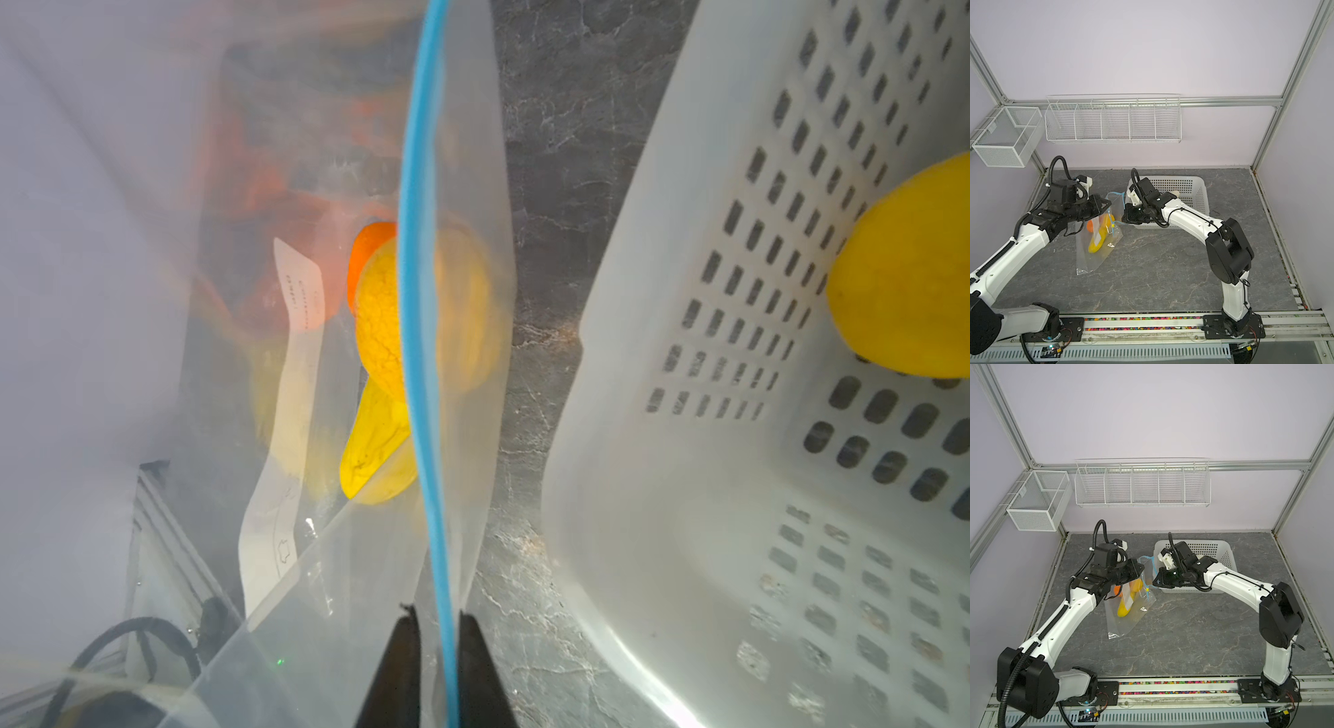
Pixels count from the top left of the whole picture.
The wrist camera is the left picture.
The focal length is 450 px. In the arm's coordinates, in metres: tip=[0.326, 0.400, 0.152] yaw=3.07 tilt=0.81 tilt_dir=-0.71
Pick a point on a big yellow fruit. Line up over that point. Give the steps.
Big yellow fruit: pixel (962, 267)
Where the gripper would land: (634, 498)
Gap right in the image ~ 0.086 m
Gap up in the image ~ 0.074 m
Image right, in the arm's axes = (cos(yaw), sin(yaw)) = (cos(3.07), sin(3.07)) = (-0.997, 0.072)
Image up, in the arm's axes = (-sin(yaw), cos(yaw)) = (-0.072, -0.997)
Move = gap right * image right + gap up * image up = 0.086 * (-0.997, 0.072) + 0.074 * (-0.072, -0.997) = (-0.091, -0.068) m
New position = tip + move = (0.326, 0.400) + (-0.091, -0.068) = (0.235, 0.332) m
Distance to move = sqrt((-0.091)**2 + (-0.068)**2) = 0.114 m
Lined up before the move (within 0.02 m)? 0.114 >= 0.02, so no
